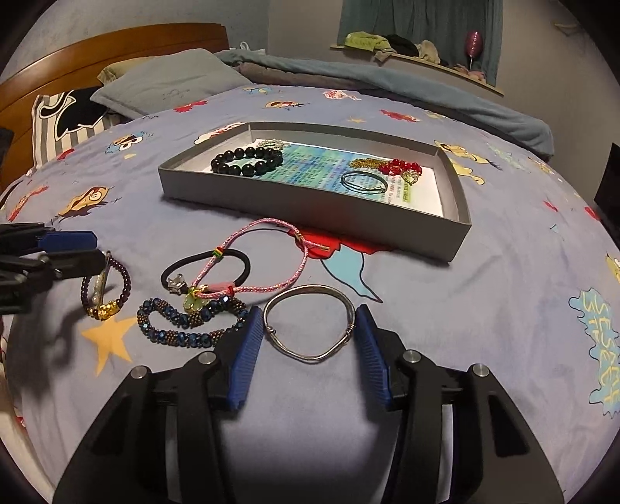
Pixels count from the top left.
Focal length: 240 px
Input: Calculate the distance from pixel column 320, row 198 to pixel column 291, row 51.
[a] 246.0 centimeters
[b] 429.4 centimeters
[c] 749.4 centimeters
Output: a
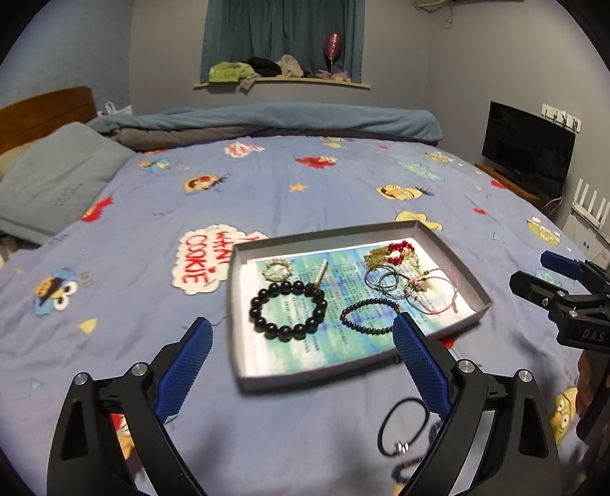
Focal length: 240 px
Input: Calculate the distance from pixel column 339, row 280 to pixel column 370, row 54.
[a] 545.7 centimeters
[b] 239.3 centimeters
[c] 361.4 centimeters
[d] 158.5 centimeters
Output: b
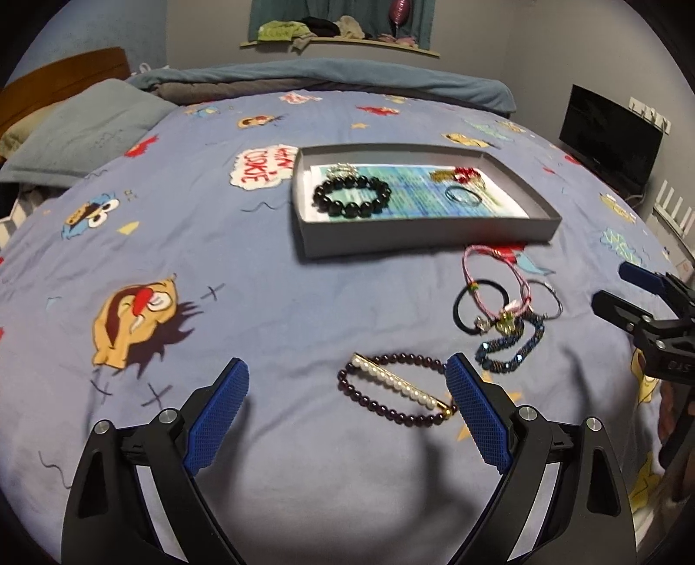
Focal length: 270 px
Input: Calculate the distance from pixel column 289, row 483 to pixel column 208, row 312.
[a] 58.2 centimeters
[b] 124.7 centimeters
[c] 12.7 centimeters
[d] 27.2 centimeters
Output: c
